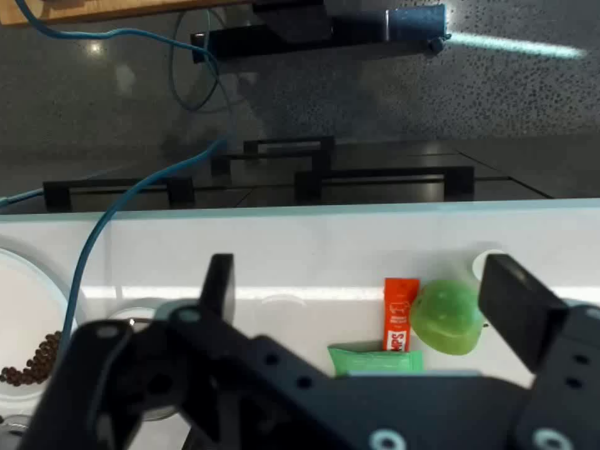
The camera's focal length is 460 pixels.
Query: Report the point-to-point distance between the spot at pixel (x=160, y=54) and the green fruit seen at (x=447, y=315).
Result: 112.6 centimeters
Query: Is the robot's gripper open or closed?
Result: Open
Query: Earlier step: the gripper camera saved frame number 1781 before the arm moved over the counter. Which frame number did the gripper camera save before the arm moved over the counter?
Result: The gripper camera saved frame number 1781.
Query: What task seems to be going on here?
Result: Picking up items from a counter
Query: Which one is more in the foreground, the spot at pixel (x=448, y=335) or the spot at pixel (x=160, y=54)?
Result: The spot at pixel (x=448, y=335)
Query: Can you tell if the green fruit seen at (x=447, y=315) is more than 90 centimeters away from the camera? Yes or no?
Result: No
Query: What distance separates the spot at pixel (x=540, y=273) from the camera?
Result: 46.8 centimeters
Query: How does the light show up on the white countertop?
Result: As a bright reflected streak
